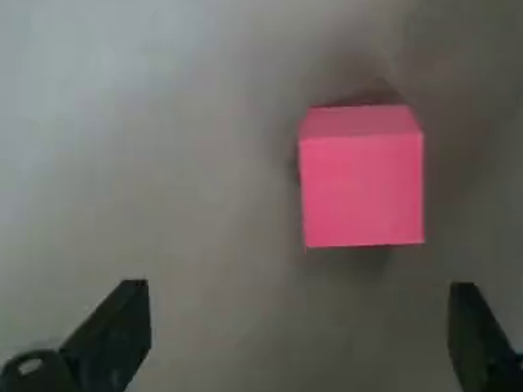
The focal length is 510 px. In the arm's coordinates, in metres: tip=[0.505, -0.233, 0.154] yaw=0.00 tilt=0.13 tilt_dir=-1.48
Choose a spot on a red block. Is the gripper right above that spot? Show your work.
Red block: pixel (360, 153)
Going straight down, the gripper lands at: (312, 182)
Error right in the image ≈ 0.022 m
Error up in the image ≈ 0.015 m
Image right, in the arm's axes = (cos(yaw), sin(yaw)) = (cos(0.00), sin(0.00)) = (1.000, 0.000)
Image up, in the arm's axes = (-sin(yaw), cos(yaw)) = (0.000, 1.000)
Move = error right × image right + error up × image up = 0.022 × (1.000, 0.000) + 0.015 × (0.000, 1.000) = (0.022, 0.015) m
Goal = tip + move = (0.505, -0.233) + (0.022, 0.015) = (0.527, -0.218) m
Length of the move = √(0.022² + 0.015²) = 0.027 m
Lined up (within 0.02 m)? 0.027 ≥ 0.02, so no
